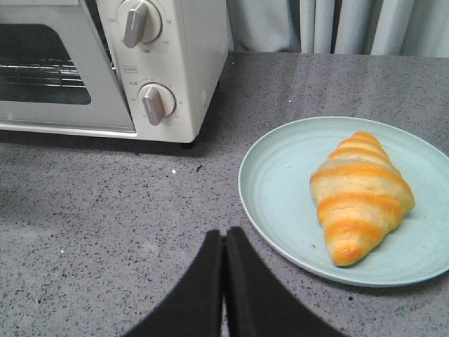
Where does the bread sit laterally compared with the fingertips? 10.9 cm to the right.
Does the plate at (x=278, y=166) appear on the right-hand side relative to the gripper? Return a boolean. True
tcp to the bread along the approach axis, how far 14.6 cm.
